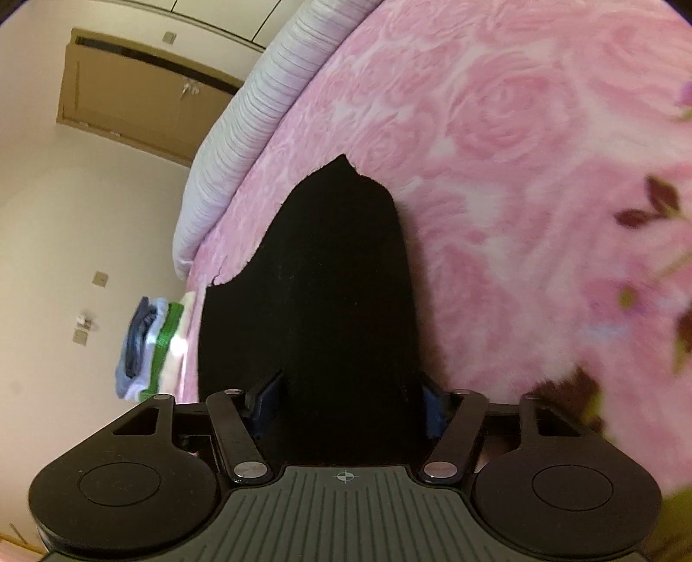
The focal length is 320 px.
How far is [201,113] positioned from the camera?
167.9 centimetres

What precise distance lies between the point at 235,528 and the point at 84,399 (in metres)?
1.809

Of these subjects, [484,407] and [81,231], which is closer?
[484,407]

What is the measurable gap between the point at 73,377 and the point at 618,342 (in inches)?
74.97

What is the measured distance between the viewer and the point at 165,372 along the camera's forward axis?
2.350 ft

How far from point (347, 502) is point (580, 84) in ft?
0.683

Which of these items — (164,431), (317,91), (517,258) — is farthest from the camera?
(317,91)

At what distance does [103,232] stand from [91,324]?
599mm

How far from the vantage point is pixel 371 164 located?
270mm

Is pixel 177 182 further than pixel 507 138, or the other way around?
pixel 177 182

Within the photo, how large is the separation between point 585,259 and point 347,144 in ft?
0.977

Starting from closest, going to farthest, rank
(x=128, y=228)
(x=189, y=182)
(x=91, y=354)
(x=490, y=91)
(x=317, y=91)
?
1. (x=490, y=91)
2. (x=317, y=91)
3. (x=189, y=182)
4. (x=91, y=354)
5. (x=128, y=228)

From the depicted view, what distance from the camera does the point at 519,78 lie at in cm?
14.8

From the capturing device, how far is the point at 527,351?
0.116 meters

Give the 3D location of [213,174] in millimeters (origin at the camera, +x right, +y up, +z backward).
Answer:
(-375, 357, -816)

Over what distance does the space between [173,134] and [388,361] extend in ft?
7.684

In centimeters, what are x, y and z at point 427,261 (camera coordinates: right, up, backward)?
(4.7, 2.2, -17.9)

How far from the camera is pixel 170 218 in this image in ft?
6.194

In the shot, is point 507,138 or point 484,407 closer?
point 484,407

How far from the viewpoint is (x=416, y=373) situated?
13.9 centimetres

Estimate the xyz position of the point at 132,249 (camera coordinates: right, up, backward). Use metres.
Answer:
(-1.303, 0.310, -1.656)

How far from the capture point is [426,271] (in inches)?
7.01

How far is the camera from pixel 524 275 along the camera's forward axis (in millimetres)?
128
